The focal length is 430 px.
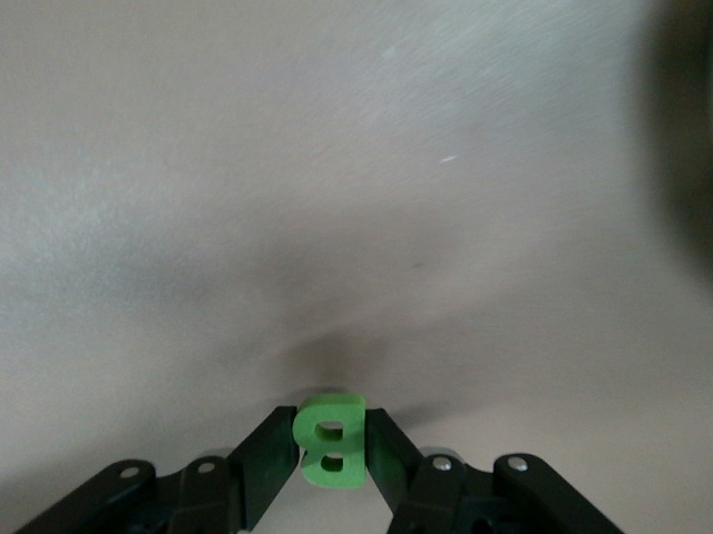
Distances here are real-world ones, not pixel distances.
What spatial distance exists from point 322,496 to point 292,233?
111 millimetres

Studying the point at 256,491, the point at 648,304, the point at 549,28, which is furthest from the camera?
the point at 648,304

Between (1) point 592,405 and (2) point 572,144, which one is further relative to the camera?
(1) point 592,405

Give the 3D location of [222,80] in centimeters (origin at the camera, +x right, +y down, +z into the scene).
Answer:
(-4.5, -6.3, 14.2)

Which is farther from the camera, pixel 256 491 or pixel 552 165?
pixel 552 165

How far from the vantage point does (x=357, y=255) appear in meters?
0.156

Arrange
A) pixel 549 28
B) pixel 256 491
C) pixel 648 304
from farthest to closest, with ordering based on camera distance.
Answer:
pixel 648 304 > pixel 549 28 > pixel 256 491

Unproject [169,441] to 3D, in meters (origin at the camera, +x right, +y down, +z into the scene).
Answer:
(-0.076, 0.070, 0.173)

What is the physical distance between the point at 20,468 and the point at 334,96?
194 millimetres

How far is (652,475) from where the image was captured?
17.8cm

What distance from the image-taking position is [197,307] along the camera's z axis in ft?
0.525

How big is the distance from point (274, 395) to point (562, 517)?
0.111m

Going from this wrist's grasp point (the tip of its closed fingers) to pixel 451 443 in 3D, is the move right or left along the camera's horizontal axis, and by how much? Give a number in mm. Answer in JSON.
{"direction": "right", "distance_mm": 48}

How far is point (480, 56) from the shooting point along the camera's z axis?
0.463ft

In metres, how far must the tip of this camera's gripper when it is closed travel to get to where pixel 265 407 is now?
0.027

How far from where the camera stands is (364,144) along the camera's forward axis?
14.7cm

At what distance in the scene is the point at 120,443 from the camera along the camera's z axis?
173 mm

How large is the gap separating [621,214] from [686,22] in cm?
6.3

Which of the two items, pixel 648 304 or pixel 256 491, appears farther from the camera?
pixel 648 304

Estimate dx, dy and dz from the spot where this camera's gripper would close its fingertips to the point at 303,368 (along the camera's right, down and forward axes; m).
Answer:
(-0.010, -0.021, 0.002)

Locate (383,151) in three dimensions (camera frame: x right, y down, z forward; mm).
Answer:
(9, -40, 148)

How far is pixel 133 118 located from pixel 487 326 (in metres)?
0.146

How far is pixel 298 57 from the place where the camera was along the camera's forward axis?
0.462 feet

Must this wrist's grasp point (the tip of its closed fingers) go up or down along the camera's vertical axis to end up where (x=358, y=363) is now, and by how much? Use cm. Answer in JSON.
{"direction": "up", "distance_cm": 2.4}

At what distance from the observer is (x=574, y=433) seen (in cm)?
17.3

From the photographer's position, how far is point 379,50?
0.141 m

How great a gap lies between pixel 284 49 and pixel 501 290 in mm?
113
